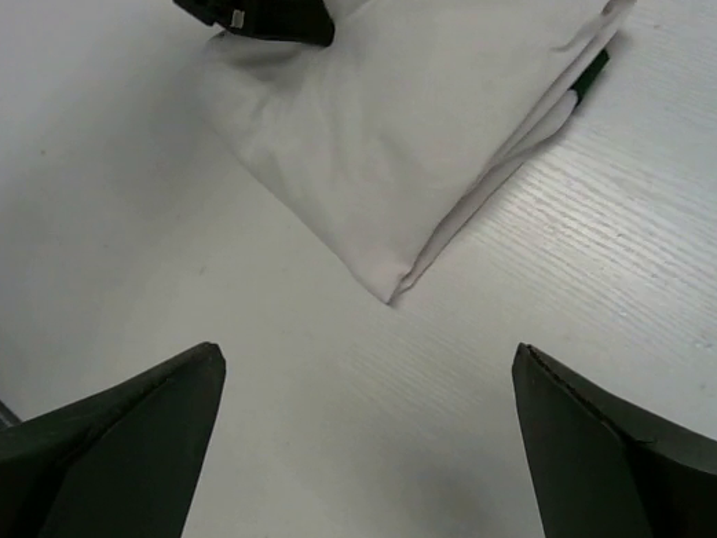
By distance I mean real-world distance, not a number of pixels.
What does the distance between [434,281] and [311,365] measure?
0.105 metres

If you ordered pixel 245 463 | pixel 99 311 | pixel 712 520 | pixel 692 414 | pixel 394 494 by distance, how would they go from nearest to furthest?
pixel 712 520, pixel 692 414, pixel 394 494, pixel 245 463, pixel 99 311

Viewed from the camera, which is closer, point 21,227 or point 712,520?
point 712,520

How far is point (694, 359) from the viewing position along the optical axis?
29.0cm

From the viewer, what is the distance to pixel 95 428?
0.088 metres

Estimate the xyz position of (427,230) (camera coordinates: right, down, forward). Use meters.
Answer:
(0.045, -0.025, 0.354)

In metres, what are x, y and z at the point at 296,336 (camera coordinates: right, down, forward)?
(-0.043, 0.048, 0.383)

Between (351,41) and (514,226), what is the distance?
17.5 cm

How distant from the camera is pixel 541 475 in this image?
12.0cm

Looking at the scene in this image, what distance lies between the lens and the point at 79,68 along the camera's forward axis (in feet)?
1.578

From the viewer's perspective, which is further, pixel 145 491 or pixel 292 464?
pixel 292 464

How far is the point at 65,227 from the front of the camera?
472 millimetres

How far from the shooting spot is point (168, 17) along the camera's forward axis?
1.474 feet

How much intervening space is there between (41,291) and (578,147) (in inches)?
17.47

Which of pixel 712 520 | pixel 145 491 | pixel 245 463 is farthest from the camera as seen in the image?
pixel 245 463

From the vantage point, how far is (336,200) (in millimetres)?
380

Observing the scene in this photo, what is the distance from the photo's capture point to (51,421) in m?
0.091

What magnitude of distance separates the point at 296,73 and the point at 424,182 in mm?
129

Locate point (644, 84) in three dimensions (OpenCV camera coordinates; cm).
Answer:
(16.9, -10.9, 31.3)

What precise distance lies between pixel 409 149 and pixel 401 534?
254 millimetres

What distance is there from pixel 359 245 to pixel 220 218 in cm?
11.5

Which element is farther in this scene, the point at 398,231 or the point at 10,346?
the point at 10,346

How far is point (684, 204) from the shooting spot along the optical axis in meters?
0.299
